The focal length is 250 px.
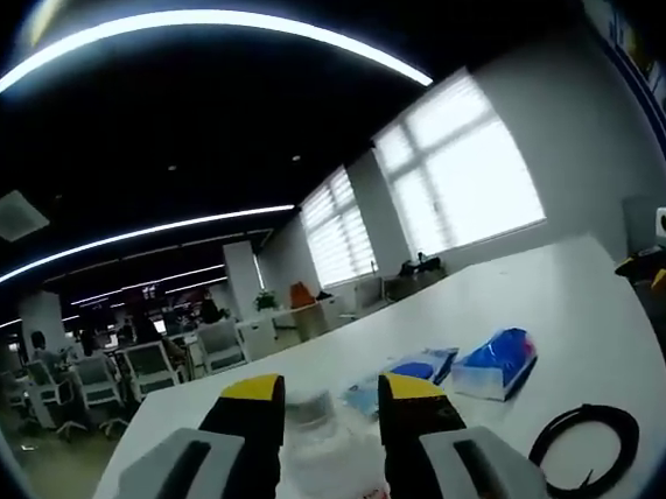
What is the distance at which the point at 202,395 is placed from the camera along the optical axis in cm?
59.6

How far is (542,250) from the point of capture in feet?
3.889

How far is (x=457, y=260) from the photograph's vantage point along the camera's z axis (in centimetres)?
284.2

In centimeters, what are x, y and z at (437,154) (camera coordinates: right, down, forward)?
(135.3, -125.0, 283.5)

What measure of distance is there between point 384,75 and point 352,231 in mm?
2798

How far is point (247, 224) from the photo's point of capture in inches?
219.29

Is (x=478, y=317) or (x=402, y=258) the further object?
(x=402, y=258)

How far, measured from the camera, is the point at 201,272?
5.034 meters

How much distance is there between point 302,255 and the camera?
5975mm

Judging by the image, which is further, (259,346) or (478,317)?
(259,346)

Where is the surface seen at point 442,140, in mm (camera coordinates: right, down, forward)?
(1386, -1409, 2710)

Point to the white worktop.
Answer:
(552,303)

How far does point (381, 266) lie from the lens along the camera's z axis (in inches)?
160.06

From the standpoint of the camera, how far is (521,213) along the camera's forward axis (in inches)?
80.83

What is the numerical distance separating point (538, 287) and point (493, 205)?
214.3cm

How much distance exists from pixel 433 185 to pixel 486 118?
119.1 cm

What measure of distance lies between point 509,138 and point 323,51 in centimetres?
215.8

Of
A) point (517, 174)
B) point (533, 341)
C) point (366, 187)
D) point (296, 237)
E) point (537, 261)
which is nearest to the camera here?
point (533, 341)
